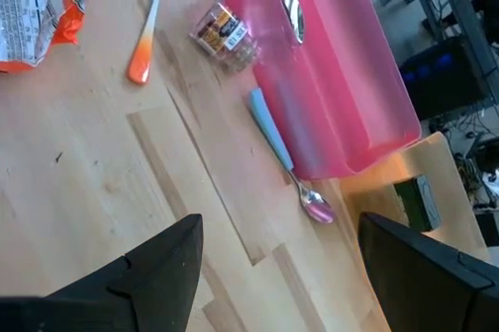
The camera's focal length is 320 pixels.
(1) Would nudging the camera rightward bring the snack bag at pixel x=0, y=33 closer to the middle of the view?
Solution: no
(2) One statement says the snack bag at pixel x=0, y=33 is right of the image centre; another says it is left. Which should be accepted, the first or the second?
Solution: the second
